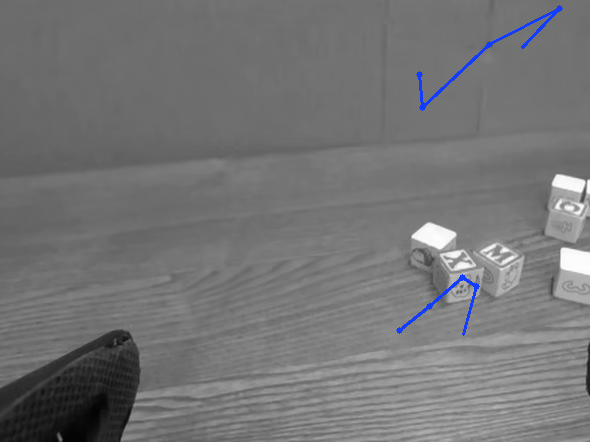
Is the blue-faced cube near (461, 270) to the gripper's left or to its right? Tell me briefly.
Should be right.
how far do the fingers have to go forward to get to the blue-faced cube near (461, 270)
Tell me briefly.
I'd say 20.9 cm.
